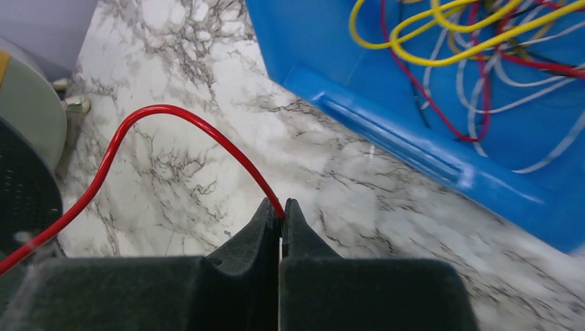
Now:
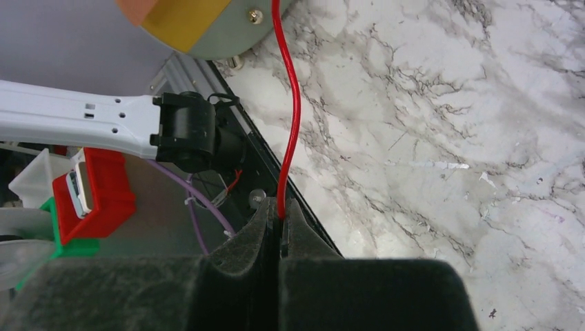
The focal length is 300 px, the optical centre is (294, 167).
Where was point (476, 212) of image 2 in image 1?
hidden
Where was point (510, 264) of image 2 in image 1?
out of view
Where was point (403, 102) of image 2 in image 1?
[166, 195]
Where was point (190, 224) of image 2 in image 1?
out of view
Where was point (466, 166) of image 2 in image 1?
hidden
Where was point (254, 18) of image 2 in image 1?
hidden
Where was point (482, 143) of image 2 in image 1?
[233, 221]
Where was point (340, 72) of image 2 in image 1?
[119, 178]
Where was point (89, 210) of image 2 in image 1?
out of view
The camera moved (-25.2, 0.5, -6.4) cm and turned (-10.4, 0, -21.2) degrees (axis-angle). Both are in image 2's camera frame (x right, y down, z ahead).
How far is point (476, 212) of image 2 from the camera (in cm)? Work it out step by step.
Match in image 1: hidden, so can't triangulate
Depth ~ 30.3 cm
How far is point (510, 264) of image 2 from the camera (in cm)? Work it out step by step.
Match in image 1: out of view, so can't triangulate
Depth ~ 28.1 cm
